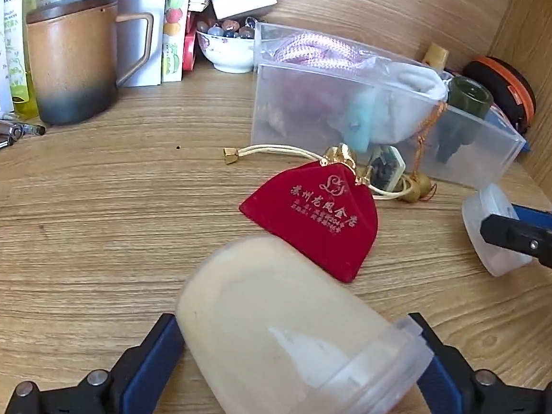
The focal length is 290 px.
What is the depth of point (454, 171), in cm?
24.4
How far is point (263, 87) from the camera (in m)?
0.171
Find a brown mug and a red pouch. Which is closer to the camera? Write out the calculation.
Brown mug: pixel (88, 31), depth ≈ 14.5 cm
Red pouch: pixel (314, 205), depth ≈ 16.8 cm
Comparison: 14.5 < 16.8
Closer: brown mug
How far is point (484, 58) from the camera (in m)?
0.362
